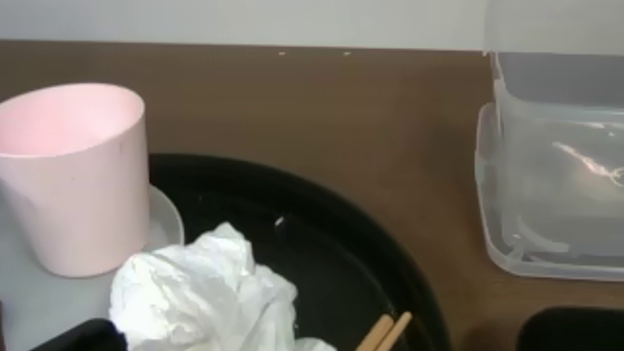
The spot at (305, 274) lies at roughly 0.354 m from the camera.
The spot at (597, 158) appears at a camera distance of 0.291 m.
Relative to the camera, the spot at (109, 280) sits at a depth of 0.362 m.
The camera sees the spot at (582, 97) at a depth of 0.459 m.
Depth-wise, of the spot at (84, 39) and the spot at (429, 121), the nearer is the spot at (429, 121).
